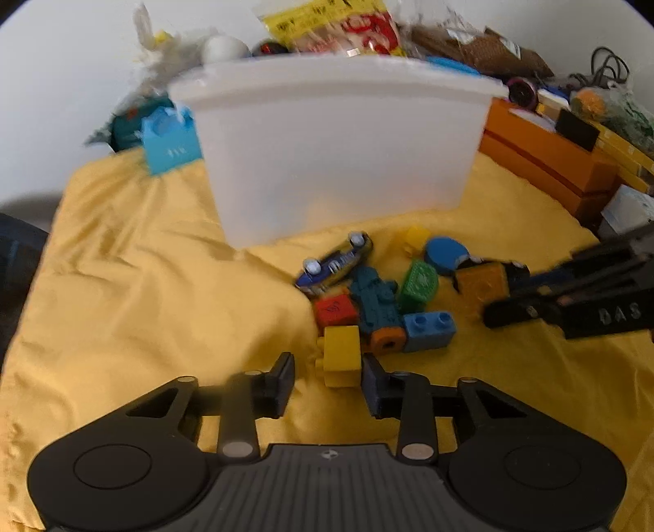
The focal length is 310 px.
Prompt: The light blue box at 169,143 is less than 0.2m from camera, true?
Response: no

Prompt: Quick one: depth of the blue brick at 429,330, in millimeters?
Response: ~172mm

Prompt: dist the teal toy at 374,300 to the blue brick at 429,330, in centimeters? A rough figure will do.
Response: ~4cm

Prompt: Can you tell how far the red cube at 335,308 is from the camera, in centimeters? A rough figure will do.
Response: ~18cm

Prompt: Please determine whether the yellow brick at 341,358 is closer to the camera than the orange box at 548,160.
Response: yes

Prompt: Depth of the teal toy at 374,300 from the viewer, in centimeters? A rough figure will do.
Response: ~19cm

